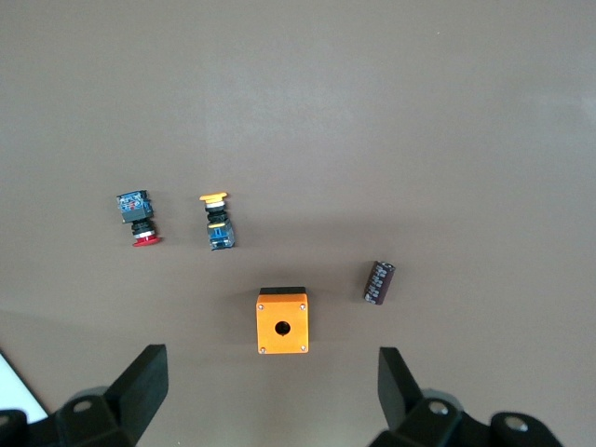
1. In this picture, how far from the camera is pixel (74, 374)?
58.2 centimeters.
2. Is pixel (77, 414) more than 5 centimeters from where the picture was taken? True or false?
True.
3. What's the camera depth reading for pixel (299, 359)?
58.8 centimeters.
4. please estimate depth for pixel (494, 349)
59.3 centimeters.
